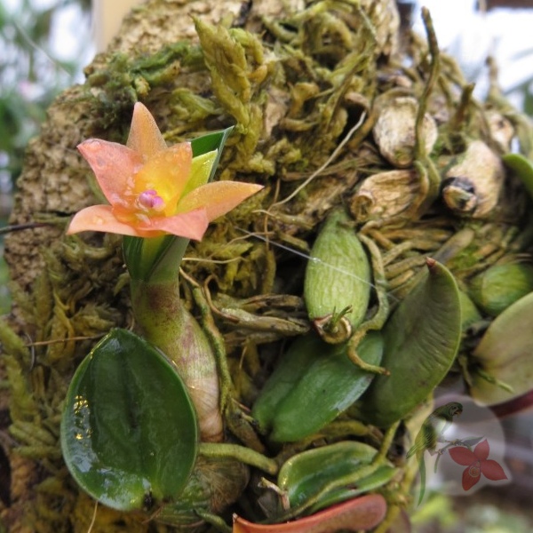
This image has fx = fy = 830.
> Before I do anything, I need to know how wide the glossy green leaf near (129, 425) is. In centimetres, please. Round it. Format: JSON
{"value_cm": 2}
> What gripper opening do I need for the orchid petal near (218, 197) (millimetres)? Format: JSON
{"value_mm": 4}
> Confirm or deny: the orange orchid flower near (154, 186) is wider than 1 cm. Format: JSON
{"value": true}
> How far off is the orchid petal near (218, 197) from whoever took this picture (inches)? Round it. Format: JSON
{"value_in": 4}
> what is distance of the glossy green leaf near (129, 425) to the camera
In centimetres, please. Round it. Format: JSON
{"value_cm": 12}
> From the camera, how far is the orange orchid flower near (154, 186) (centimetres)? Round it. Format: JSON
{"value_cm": 10}
